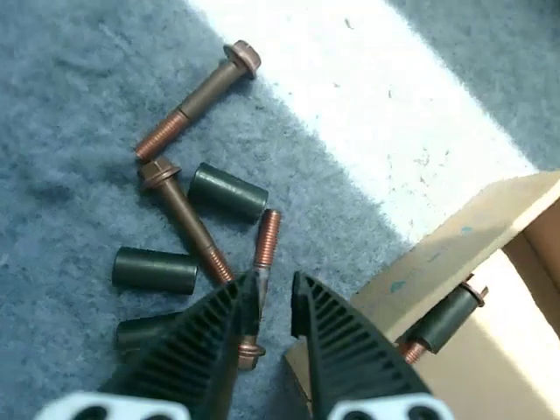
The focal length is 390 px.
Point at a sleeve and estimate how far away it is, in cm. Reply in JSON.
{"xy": [227, 192], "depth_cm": 17.9}
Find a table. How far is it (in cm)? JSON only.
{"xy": [52, 130], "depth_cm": 17.7}
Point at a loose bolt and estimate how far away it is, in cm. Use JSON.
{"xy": [264, 234], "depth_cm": 19.1}
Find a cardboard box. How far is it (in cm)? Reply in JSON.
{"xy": [437, 253], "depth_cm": 18.9}
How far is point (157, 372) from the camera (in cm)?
8.4
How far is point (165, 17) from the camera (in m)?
0.19
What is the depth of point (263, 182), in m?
0.20
